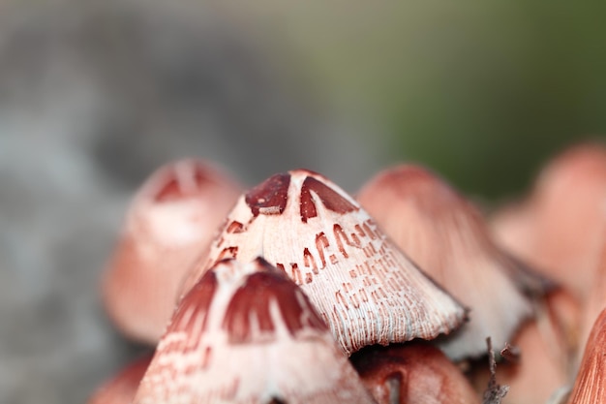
[request] Depth reading at the split mushroom cap at (337,261)? Round it.
[reply] 4 inches
[request] what is distance of point (368,308) to the camera
Round it.
[reply] 4 inches
[request] Okay, point (458,252) versus point (327,343): which one's closer to the camera?
[reply] point (327,343)
[request] the camera and point (380,287) more than 2.5 inches apart? Write 1 for yes and 0 for no.
[reply] 1
